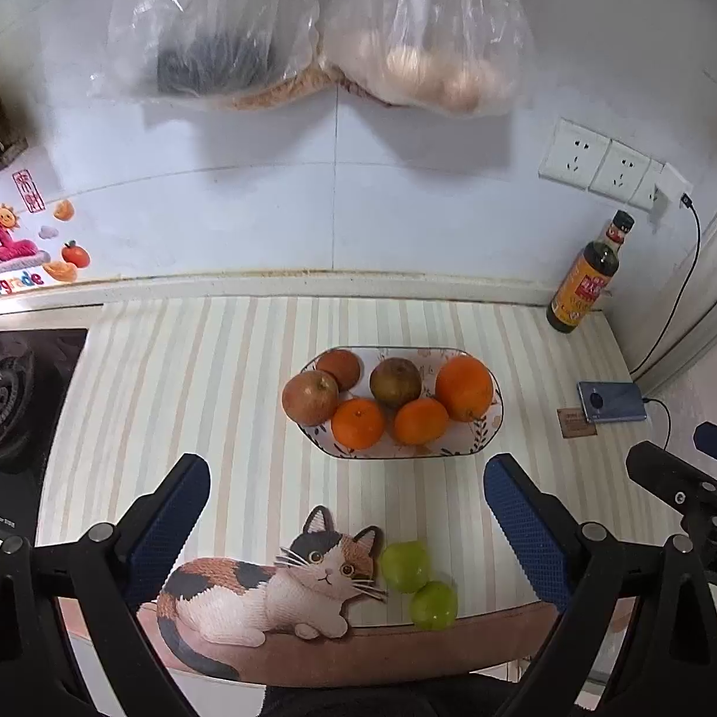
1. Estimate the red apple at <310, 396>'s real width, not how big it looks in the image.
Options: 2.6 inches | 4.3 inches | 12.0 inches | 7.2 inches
2.6 inches
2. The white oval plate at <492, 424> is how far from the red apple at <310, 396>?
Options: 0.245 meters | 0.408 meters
0.245 meters
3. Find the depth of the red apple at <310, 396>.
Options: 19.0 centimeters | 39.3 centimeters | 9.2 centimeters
39.3 centimeters
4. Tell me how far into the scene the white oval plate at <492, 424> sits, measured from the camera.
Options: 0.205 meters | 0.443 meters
0.443 meters
